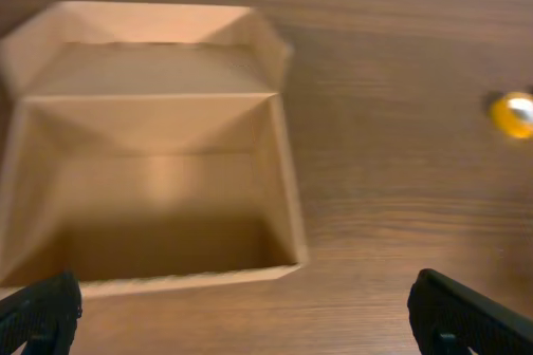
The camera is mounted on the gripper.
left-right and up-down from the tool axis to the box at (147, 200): Left 9.8 cm, down 10.2 cm
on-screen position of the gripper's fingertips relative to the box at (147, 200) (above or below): Below
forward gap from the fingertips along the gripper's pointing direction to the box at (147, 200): 20.9 cm
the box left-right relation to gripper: Left
